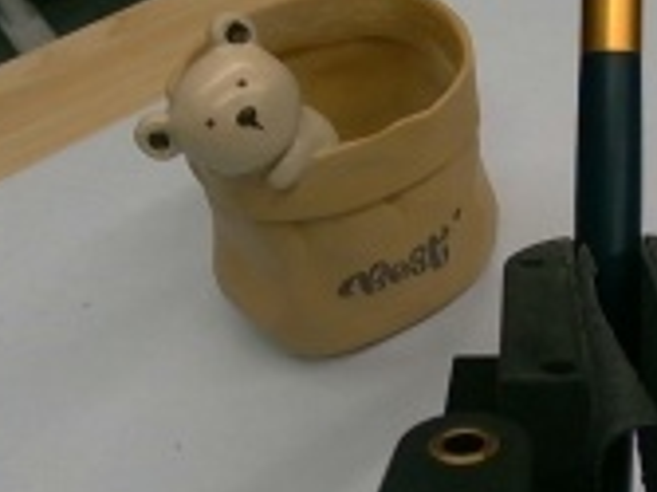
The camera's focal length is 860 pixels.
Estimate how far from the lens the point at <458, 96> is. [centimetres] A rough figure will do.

21 cm

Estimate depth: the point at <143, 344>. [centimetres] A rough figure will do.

28 cm

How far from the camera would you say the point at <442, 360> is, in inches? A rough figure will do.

10 in

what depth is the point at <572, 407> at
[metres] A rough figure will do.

0.07 m

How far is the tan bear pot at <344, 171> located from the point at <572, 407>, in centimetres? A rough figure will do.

14 cm

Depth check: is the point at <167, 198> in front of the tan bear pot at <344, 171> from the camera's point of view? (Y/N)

N

